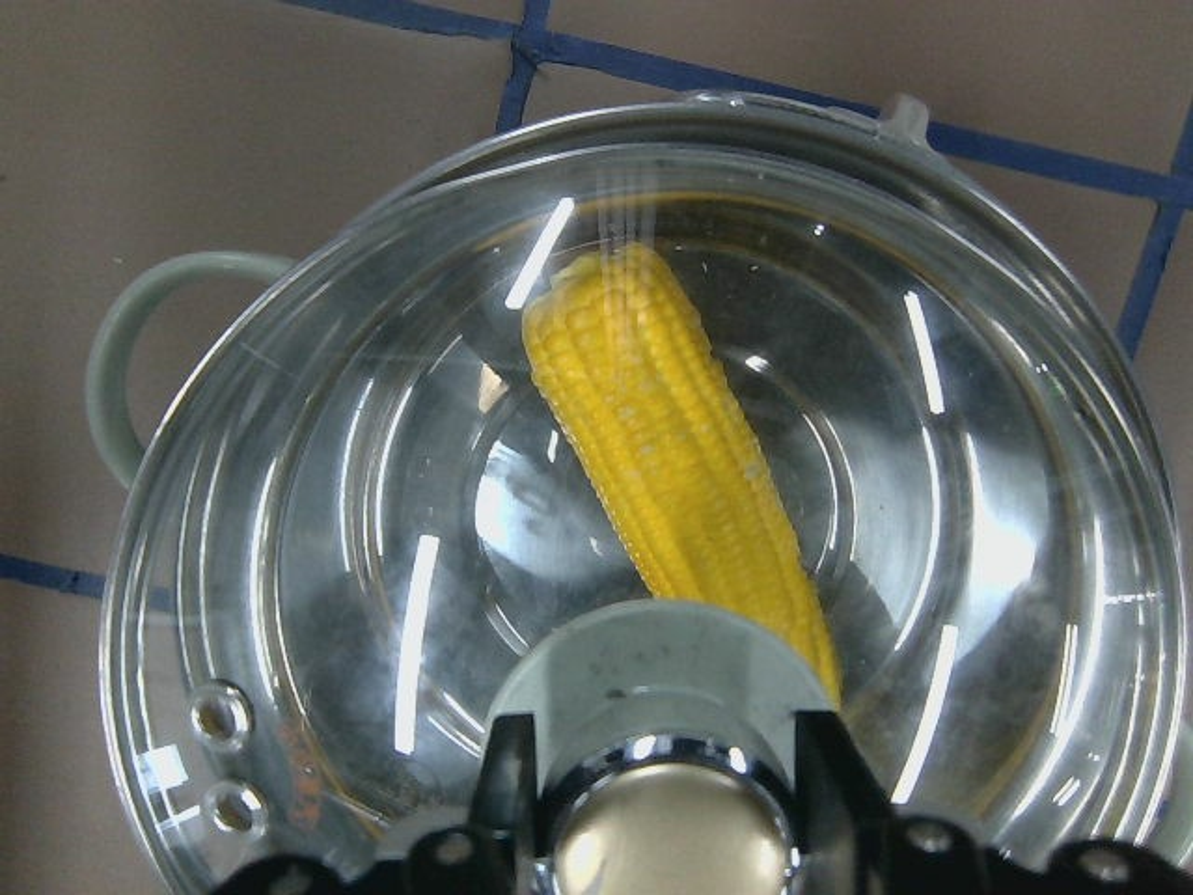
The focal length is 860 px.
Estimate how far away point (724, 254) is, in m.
0.241
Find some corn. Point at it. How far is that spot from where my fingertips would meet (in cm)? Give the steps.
Where the fingertips would meet: at (666, 765), depth ≈ 16.0 cm
Corn: at (627, 373), depth ≈ 23.4 cm
Ahead = object depth − fingertip depth = 23.4 − 16.0 = 7.4 cm
Right of the fingertips ≈ -0.6 cm
Down from the fingertips ≈ -7.9 cm
Straight-line distance = √(ahead² + right² + down²) = √(7.4² + (-0.6)² + (-7.9)²) = 10.8 cm
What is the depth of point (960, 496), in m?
0.266
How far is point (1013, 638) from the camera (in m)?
0.243
